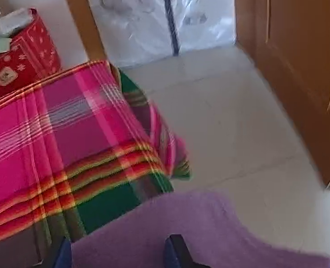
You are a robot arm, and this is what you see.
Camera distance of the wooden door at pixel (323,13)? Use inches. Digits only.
27.7
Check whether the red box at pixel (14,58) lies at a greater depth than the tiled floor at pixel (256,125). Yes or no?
No
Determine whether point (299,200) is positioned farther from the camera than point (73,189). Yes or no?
Yes
